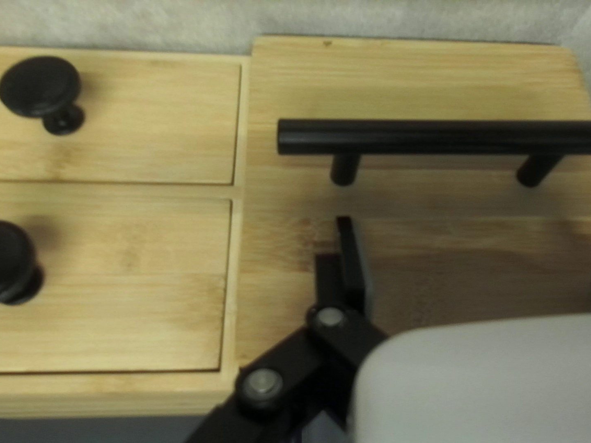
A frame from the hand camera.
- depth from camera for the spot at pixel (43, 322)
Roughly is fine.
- It's roughly 16 cm from the lens.
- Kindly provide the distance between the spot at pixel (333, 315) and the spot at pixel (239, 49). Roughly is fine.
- The distance is about 17 cm.
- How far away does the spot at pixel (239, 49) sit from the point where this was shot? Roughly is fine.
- Maybe 23 cm.
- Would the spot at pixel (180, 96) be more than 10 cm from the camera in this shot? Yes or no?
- yes
